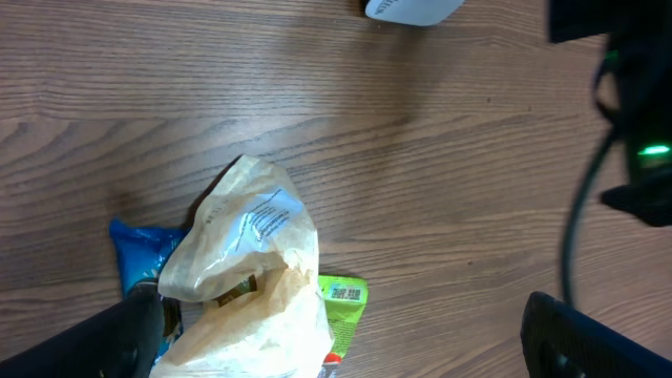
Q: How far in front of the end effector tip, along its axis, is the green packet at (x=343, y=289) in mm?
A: 186 millimeters
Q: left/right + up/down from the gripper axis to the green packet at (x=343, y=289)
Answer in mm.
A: right by 7 millimeters, then down by 161 millimeters
